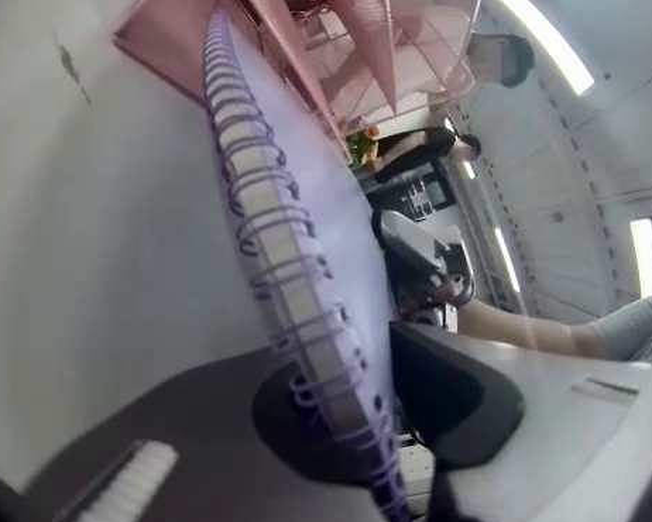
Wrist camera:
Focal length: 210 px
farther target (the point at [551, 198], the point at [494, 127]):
The point at [494, 127].
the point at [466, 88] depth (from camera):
0.18 m.
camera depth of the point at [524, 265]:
2.89 m.
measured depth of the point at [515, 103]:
1.46 m.
